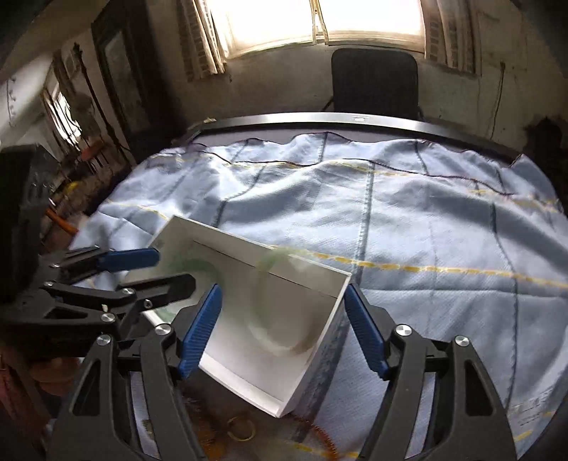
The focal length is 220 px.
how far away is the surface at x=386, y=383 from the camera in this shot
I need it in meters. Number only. 0.111
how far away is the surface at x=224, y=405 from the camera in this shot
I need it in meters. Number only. 0.123
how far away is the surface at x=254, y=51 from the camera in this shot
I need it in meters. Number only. 0.890
